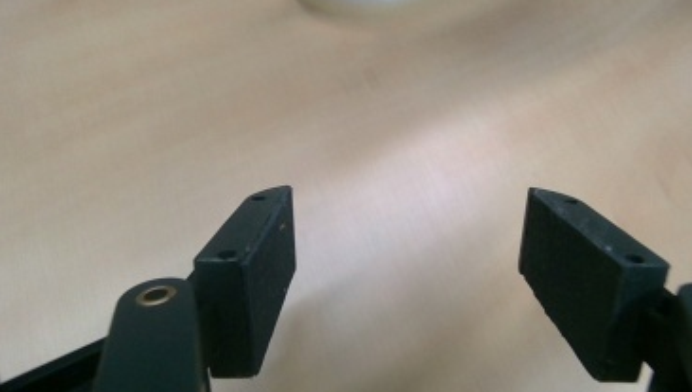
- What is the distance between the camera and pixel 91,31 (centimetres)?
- 18.6 cm
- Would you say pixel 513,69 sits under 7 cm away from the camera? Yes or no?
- No
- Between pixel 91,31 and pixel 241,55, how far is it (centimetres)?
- 6.8 cm
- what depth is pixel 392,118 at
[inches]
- 6.4 in
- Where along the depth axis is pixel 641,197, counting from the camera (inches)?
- 5.7 in
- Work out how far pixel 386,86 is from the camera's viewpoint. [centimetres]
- 17.2 cm
